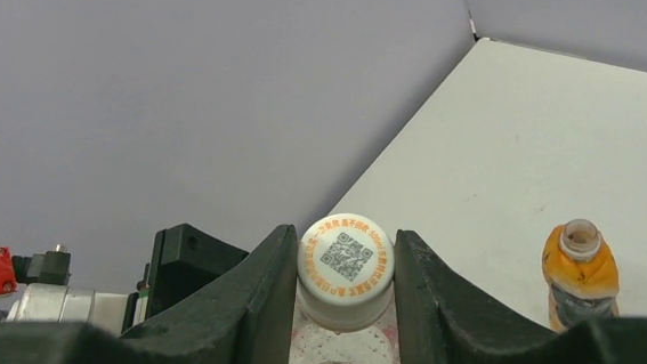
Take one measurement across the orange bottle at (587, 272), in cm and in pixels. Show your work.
Real size: about 5.7 cm
Endpoints: (546, 278), (616, 269)
Size in pixels = sqrt((616 - 546)^2 + (278 - 269)^2) = 71 px
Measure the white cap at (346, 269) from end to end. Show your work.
Real size: about 3.2 cm
Endpoints: (346, 213), (346, 330)
Size in pixels = 330 - 213 = 117 px
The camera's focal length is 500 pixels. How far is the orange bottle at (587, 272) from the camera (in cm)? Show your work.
Depth = focal length * real size / size in pixels = 500 * 5.7 / 71 = 40.1 cm
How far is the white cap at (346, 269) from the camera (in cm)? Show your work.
Depth = focal length * real size / size in pixels = 500 * 3.2 / 117 = 13.7 cm
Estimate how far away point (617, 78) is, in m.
0.75
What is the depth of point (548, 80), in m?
0.80
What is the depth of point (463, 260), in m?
0.66
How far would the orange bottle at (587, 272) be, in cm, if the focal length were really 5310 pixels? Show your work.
Depth = focal length * real size / size in pixels = 5310 * 5.7 / 71 = 426.3 cm
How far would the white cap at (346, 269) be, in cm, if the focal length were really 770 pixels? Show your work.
Depth = focal length * real size / size in pixels = 770 * 3.2 / 117 = 21.1 cm
